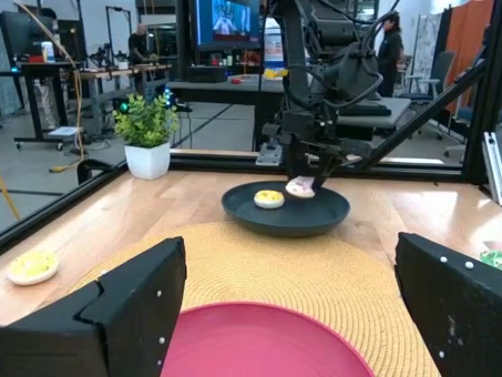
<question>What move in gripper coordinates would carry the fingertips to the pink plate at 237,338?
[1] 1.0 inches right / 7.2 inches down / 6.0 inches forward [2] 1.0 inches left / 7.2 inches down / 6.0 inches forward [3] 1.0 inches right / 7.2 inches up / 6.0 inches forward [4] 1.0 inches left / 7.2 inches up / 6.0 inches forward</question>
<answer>[2] 1.0 inches left / 7.2 inches down / 6.0 inches forward</answer>
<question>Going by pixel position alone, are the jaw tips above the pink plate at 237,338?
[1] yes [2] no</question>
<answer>[1] yes</answer>
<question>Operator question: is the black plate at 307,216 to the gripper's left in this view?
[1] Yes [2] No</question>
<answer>[2] No</answer>
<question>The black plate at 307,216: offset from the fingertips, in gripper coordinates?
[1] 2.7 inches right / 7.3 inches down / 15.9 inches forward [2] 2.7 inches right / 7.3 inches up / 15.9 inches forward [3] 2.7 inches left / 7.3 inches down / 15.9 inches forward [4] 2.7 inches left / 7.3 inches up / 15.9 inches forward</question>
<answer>[1] 2.7 inches right / 7.3 inches down / 15.9 inches forward</answer>
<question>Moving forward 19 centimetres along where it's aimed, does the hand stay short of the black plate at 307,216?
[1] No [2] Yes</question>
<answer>[2] Yes</answer>
